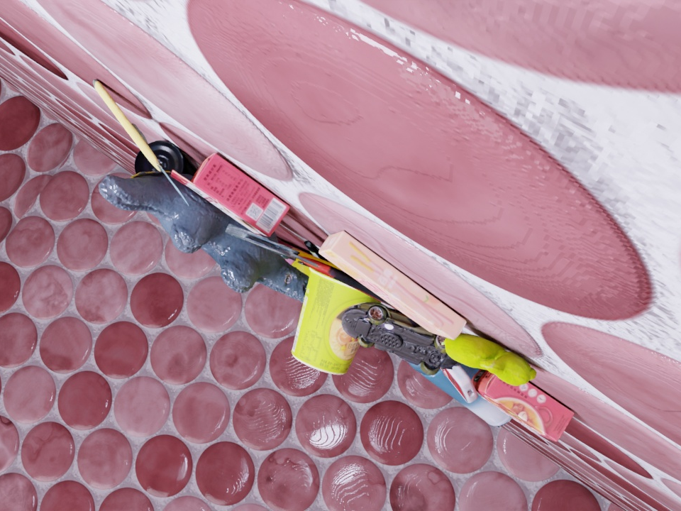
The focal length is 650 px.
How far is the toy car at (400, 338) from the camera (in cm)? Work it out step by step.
Opposite edges: (342, 312), (460, 364)
Physical span across the line of sight ≈ 15.9 cm
Span in the image = √((460 - 342)² + (364 - 312)²) = 129 px
Depth = focal length × physical span / span in the image = 650 × 15.9 / 129 = 80.1 cm
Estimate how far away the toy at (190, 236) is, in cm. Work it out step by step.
Opposite edges: (124, 178), (298, 300)
Physical span across the line of sight ≈ 28.2 cm
Span in the image = √((298 - 124)² + (300 - 178)²) = 213 px
Depth = focal length × physical span / span in the image = 650 × 28.2 / 213 = 86.1 cm
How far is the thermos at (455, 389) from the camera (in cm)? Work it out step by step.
Opposite edges: (409, 362), (499, 426)
Physical span across the line of sight ≈ 16.9 cm
Span in the image = √((499 - 409)² + (426 - 362)²) = 110 px
Depth = focal length × physical span / span in the image = 650 × 16.9 / 110 = 99.9 cm
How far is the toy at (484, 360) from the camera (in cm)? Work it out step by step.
Opposite edges: (445, 339), (534, 377)
Physical span across the line of sight ≈ 9.9 cm
Span in the image = √((534 - 445)² + (377 - 339)²) = 97 px
Depth = focal length × physical span / span in the image = 650 × 9.9 / 97 = 66.3 cm
